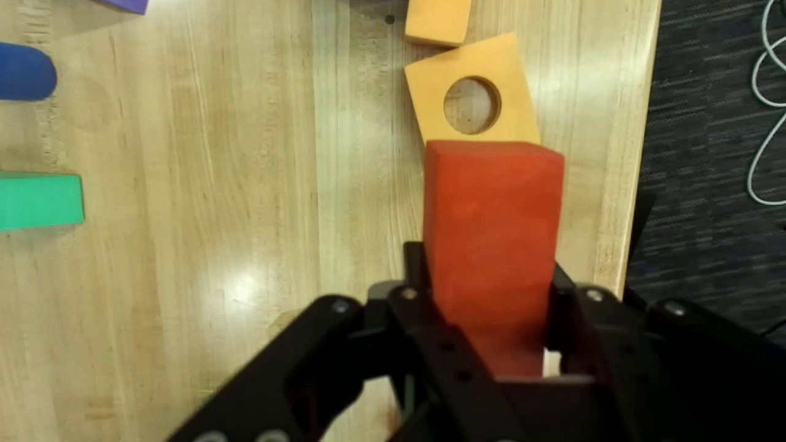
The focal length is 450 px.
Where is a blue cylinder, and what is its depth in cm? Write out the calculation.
Position in the image: (24, 71)
Edge pixels: (28, 46), (28, 100)
Apparent span = 100 - 46 = 54 px
True span ≈ 3.7 cm
Depth = focal length · true span / apparent span = 450 · 3.7 / 54 = 30.8 cm
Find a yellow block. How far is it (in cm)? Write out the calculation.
Position in the image: (515, 101)
Edge pixels: (415, 114), (528, 87)
Apparent span = √((528 - 415)² + (114 - 87)²) = 116 px
True span ≈ 7.6 cm
Depth = focal length · true span / apparent span = 450 · 7.6 / 116 = 29.5 cm
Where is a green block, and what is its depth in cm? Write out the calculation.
Position in the image: (40, 201)
Edge pixels: (42, 173), (42, 227)
Apparent span = 227 - 173 = 54 px
True span ≈ 4.0 cm
Depth = focal length · true span / apparent span = 450 · 4.0 / 54 = 33.3 cm
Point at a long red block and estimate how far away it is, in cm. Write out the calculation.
Position in the image: (494, 202)
Edge pixels: (426, 258), (553, 261)
Apparent span = √((553 - 426)² + (261 - 258)²) = 127 px
True span ≈ 3.8 cm
Depth = focal length · true span / apparent span = 450 · 3.8 / 127 = 13.5 cm
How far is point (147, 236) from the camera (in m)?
0.35
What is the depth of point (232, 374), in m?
0.38
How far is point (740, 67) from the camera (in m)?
1.24
